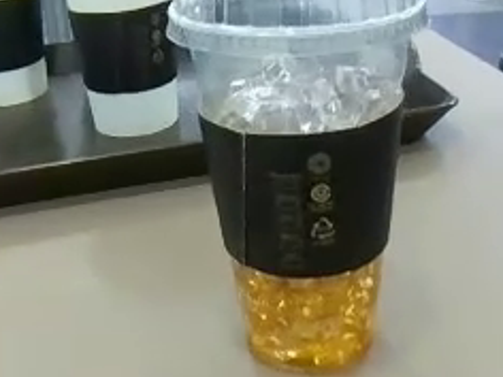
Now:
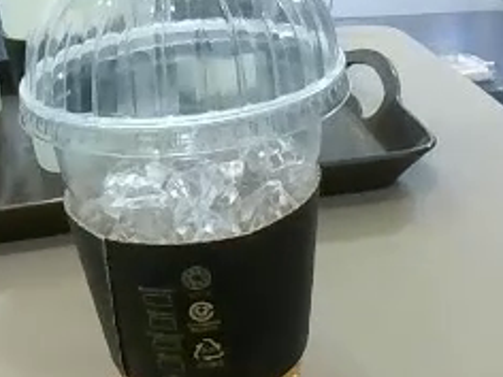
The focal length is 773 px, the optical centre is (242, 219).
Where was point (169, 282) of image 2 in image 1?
[295, 168]
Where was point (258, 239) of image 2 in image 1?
[364, 134]
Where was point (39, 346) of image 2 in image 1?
[128, 273]
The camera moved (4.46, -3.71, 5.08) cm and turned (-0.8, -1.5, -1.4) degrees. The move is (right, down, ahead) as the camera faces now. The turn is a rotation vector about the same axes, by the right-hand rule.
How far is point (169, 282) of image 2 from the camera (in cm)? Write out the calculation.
Same point in image 1: (295, 168)
Lens distortion: small
Without the rotation = (295, 168) rotated by (0.8, 1.5, 1.4) degrees = (317, 159)
Shift in x = 317 - 169 = 148 px
Pixels from centre = 317 - 242 = 75 px
Depth = (focal length · move right - pixels from centre · move ahead) / shift = (773 · 4.46 - 75 · 5.08) / 148 = (3447.58 - 381) / 148 = 3066.58 / 148 = 20.7 cm
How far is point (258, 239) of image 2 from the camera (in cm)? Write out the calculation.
Same point in image 1: (364, 134)
Lens distortion: small
Without the rotation = (364, 134) rotated by (0.8, 1.5, 1.4) degrees = (387, 126)
Shift in x = 387 - 258 = 129 px
Pixels from centre = 387 - 242 = 145 px
Depth = (focal length · move right - pixels from centre · move ahead) / shift = (773 · 4.46 - 145 · 5.08) / 129 = (3447.58 - 736.6) / 129 = 2710.98 / 129 = 21.0 cm
